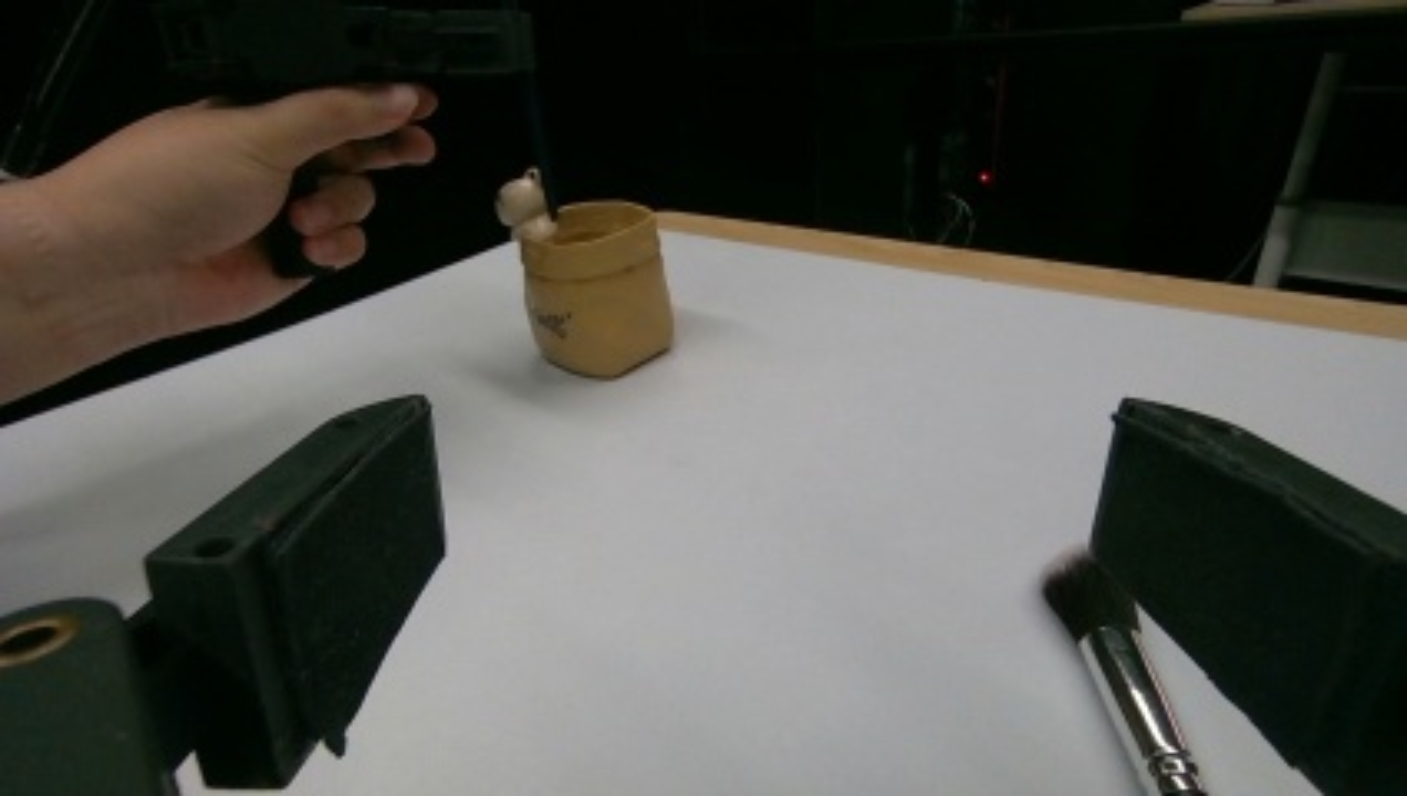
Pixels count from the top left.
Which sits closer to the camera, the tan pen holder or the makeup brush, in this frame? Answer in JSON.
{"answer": "makeup brush"}

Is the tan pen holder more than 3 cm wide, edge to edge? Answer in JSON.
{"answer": true}

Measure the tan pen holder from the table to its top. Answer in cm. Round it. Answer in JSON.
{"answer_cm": 8}

